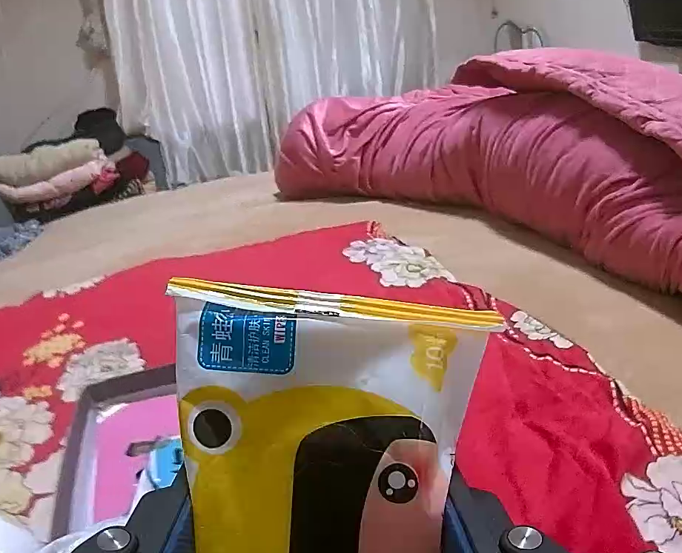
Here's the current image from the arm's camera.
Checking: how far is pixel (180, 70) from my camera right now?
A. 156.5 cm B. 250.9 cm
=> B. 250.9 cm
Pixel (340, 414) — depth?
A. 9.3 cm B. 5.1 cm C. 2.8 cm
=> A. 9.3 cm
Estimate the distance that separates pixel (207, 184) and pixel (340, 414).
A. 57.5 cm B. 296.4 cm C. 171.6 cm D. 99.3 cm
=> C. 171.6 cm
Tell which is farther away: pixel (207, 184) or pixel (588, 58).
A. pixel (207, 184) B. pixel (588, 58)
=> A. pixel (207, 184)
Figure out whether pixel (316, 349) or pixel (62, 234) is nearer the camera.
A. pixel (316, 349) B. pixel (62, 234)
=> A. pixel (316, 349)
